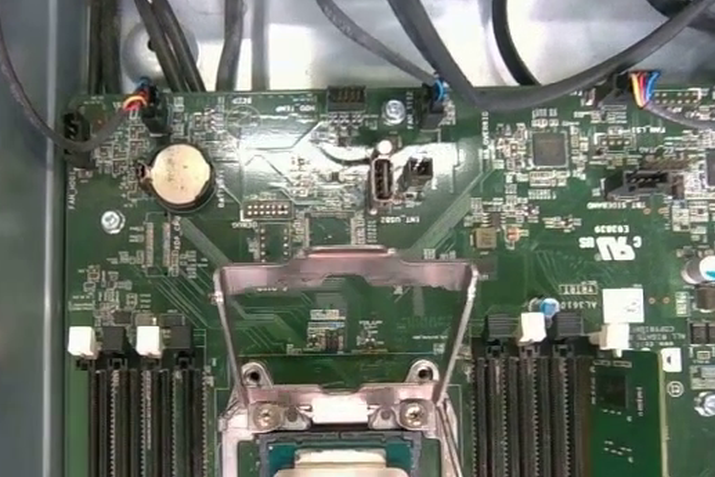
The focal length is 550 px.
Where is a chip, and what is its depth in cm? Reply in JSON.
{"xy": [549, 144], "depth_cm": 18.2}
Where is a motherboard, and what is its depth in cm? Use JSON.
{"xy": [595, 220], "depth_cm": 18.1}
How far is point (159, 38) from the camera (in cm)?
19.5
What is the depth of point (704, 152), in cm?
18.2
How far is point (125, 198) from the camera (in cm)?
18.3
